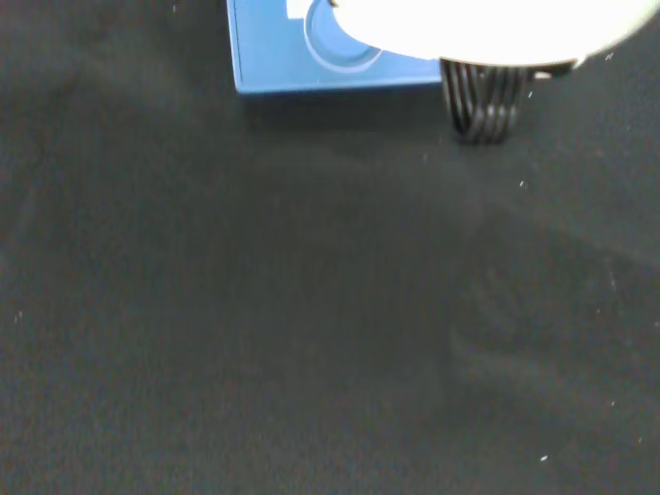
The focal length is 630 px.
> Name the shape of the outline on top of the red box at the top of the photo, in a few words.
The box is blue; the outline is circular
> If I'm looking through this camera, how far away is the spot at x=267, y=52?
Close to 32.4 cm.
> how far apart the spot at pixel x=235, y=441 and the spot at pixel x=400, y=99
Roughly 19.9 cm.
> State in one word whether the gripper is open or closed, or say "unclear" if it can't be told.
Unclear
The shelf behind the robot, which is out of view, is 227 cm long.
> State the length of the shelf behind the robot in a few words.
227 cm
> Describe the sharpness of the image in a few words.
Somewhat blurry and grainy
